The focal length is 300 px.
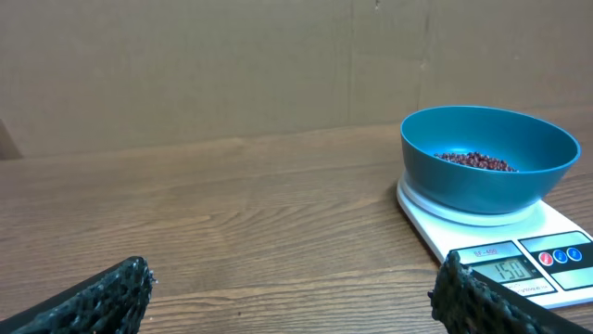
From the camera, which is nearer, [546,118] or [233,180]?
[233,180]

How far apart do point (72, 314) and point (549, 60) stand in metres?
0.83

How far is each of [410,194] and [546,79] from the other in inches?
20.87

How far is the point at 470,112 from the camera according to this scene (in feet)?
1.28

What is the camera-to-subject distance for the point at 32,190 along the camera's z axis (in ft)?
1.58

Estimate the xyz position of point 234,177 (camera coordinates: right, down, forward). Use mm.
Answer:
(-99, 15, 477)

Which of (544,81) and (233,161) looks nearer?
(233,161)

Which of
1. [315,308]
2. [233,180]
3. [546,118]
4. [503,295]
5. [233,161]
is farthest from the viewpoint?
[546,118]

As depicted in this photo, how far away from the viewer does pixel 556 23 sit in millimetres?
578

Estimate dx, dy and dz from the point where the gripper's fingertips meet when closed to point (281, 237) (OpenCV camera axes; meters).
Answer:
(-0.018, 0.048, 0.256)

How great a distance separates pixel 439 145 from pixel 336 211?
0.17 m

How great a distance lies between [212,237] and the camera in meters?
0.36

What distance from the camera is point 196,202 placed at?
42.2 centimetres

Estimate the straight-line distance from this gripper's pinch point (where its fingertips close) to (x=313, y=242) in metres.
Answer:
0.25

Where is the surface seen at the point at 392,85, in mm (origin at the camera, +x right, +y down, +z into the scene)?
(190, -164, 601)

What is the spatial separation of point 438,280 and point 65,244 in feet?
1.41

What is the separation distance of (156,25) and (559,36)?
762 millimetres

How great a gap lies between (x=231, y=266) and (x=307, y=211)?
119mm

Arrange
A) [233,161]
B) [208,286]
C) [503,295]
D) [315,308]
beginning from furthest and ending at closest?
[233,161] → [208,286] → [315,308] → [503,295]

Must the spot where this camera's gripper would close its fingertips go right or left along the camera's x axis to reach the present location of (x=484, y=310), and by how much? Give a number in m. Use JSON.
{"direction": "right", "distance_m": 0.047}

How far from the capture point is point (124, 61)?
528mm

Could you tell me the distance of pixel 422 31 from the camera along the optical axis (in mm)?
558

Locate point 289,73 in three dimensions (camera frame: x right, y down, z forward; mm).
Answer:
(-15, -178, 569)

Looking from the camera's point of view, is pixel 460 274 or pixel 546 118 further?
pixel 546 118

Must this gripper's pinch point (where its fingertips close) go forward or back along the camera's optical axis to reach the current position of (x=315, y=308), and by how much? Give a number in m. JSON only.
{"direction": "forward", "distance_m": 0.175}

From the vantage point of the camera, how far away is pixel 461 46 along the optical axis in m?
0.58

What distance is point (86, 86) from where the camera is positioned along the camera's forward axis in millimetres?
540
